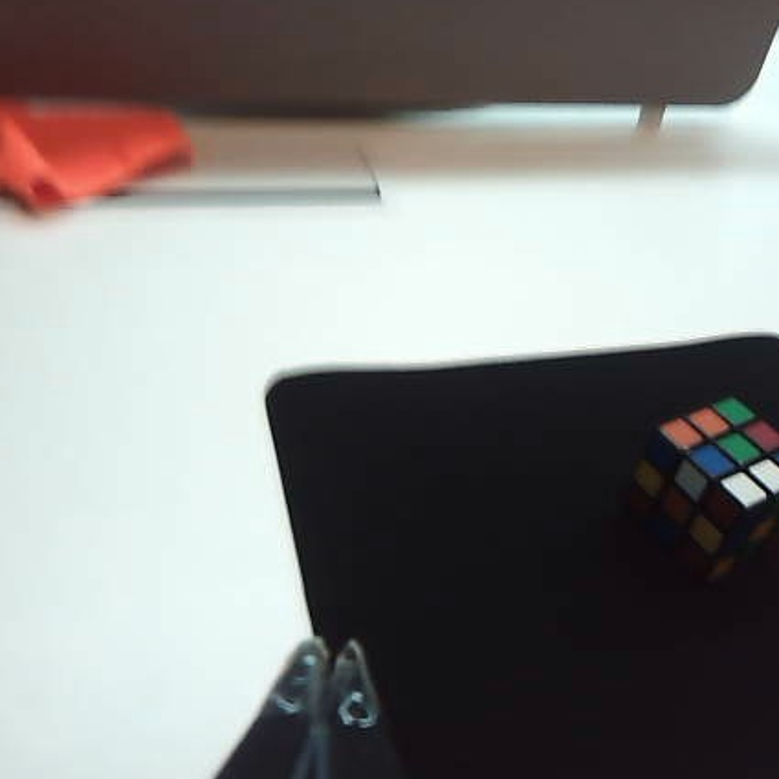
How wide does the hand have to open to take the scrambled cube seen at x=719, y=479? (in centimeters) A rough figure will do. 8
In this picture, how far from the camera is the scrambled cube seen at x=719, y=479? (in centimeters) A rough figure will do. 38
